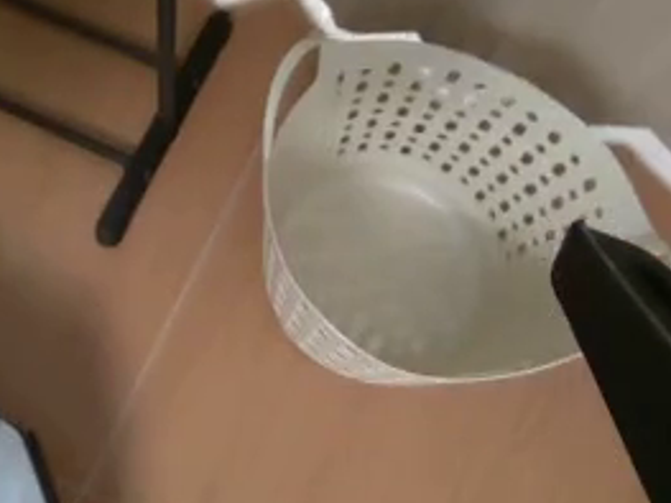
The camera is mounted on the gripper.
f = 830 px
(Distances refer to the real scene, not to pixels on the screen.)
Point 207,111 lies at a distance from point 133,486 of about 22in.
In camera coordinates, point 11,379 has a depth of 42in.
Point 363,486 appears at a camera distance of 44in.
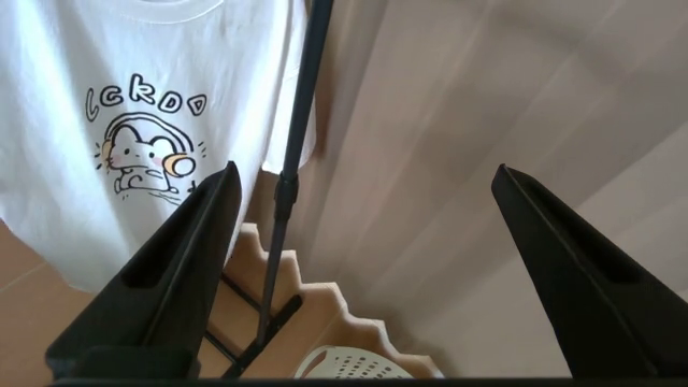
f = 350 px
Point 233,287 lies at a distance from point 249,350 of about 8in.
In camera coordinates, point 333,69 has a depth of 26in.
Point 62,321 appears at a camera distance of 40in.
